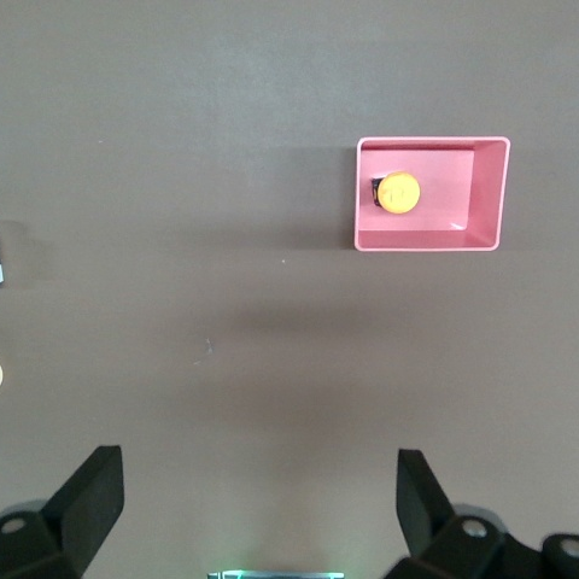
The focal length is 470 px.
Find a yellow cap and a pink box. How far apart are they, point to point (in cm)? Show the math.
Yellow cap: at (397, 189), depth ≈ 43.5 cm
Pink box: at (458, 171), depth ≈ 51.2 cm
Gap across the image ≈ 9.3 cm
Depth gap = 51.2 - 43.5 = 7.7 cm
Distance = sqrt(gap across the image^2 + depth gap^2) = sqrt(9.3^2 + 7.7^2) = 12.1 cm
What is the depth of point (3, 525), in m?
0.104
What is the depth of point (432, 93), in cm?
48.9
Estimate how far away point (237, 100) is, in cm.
49.2
